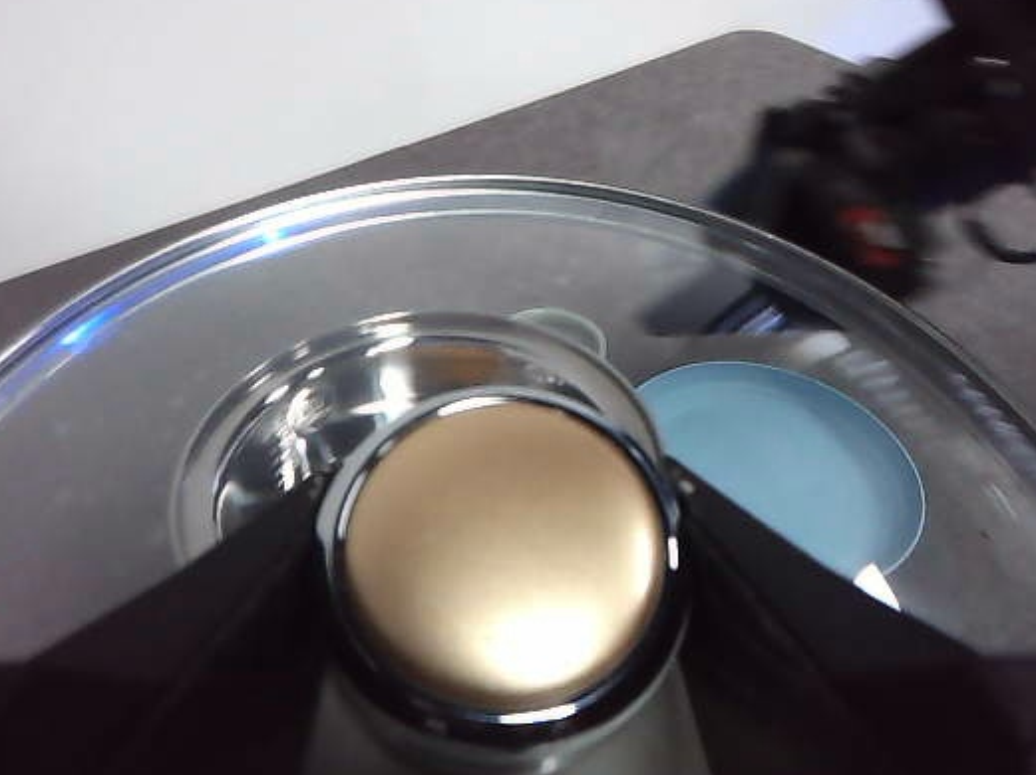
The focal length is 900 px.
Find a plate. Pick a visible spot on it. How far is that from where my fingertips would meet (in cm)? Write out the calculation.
Where the fingertips would meet: at (499, 489), depth ≈ 13.3 cm
Plate: at (784, 465), depth ≈ 61.1 cm
Forward = object depth - fingertip depth = 61.1 - 13.3 = 47.8 cm
Right of the fingertips ≈ 19.2 cm
Down from the fingertips ≈ 8.0 cm
Straight-line distance = √(forward² + right² + down²) = √(47.8² + 19.2² + 8.0²) = 52.1 cm
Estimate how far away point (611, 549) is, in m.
0.098
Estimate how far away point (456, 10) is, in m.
0.944
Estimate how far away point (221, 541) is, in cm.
10.3
